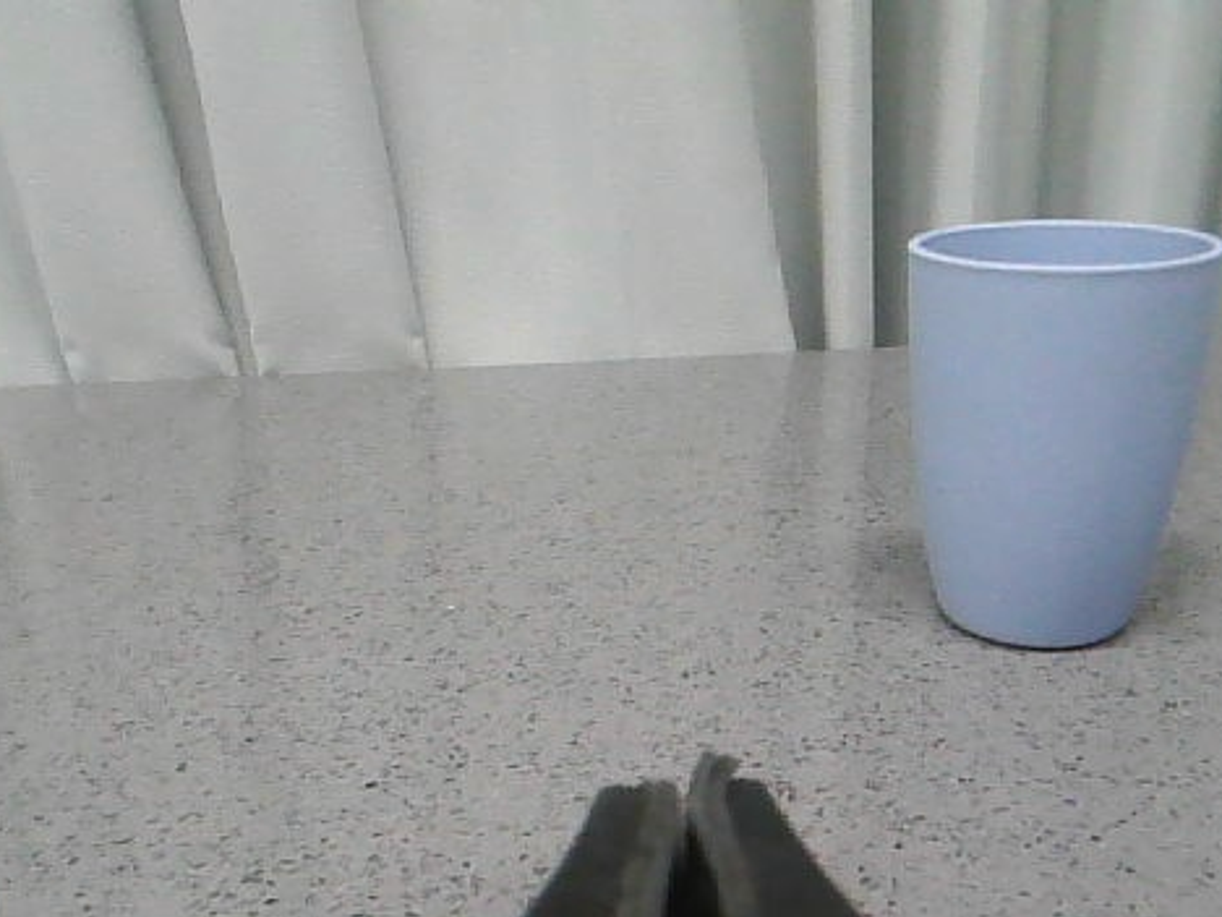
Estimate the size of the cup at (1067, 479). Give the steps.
True span ≈ 12.0 cm
Opposite edges: (1067, 220), (1067, 646)
Span in pixels = 646 - 220 = 426 px
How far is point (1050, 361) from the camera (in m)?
0.31
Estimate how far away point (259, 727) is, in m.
0.33
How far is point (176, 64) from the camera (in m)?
0.59
